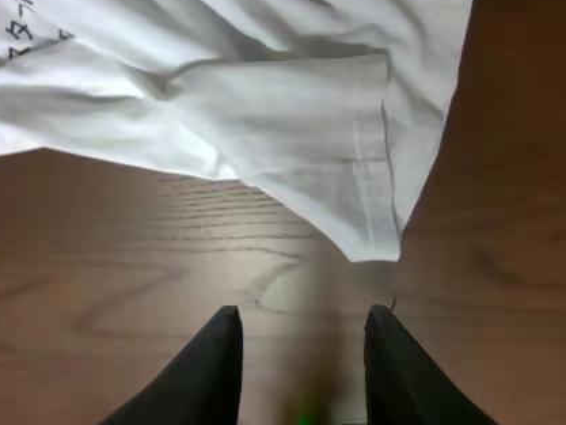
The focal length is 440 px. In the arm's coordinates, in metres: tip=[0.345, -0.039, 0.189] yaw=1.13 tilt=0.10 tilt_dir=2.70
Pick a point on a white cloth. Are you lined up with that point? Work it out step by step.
White cloth: pixel (253, 64)
Spot straight below the gripper: (307, 138)
Offset right in the picture ≈ -0.032 m
Offset up in the picture ≈ 0.045 m
Picture right, in the arm's axes = (cos(yaw), sin(yaw)) = (cos(1.13), sin(1.13)) = (0.427, 0.904)
Picture up, in the arm's axes = (-sin(yaw), cos(yaw)) = (-0.904, 0.427)
Move = offset right * picture right + offset up * picture up = -0.032 * (0.427, 0.904) + 0.045 * (-0.904, 0.427) = (-0.054, -0.010) m
Target = tip + move = (0.345, -0.039) + (-0.054, -0.010) = (0.291, -0.049) m
Length of the move = sqrt((-0.054)^2 + (-0.010)^2) = 0.055 m
Lined up (within 0.02 m)? 0.055 >= 0.02, so no
